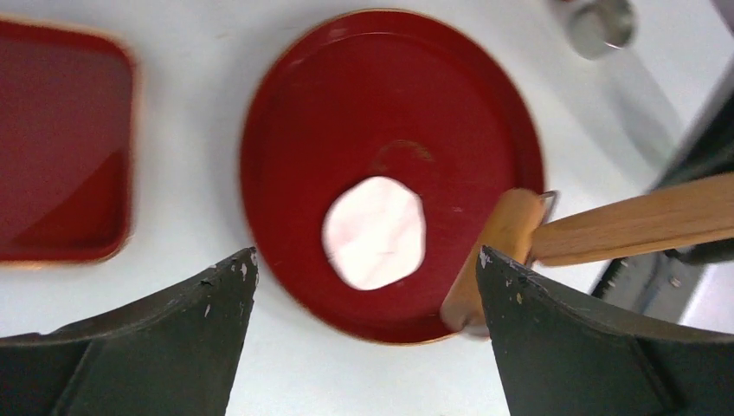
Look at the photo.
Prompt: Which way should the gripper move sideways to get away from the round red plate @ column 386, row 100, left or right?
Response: left

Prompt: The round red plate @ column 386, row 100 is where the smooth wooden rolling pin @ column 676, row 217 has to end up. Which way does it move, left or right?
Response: left

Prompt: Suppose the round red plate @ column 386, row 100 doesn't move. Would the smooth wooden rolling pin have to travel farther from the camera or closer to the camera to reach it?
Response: farther

